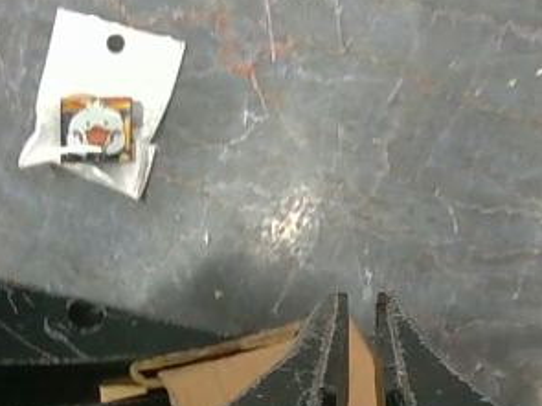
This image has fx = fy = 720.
> Give me the width of the small packet at 109,74, please. (in millimetres) No need to be exact.
50
> What's the z-distance of the small packet at 109,74 from the camera? (in millimetres) No need to be exact.
284
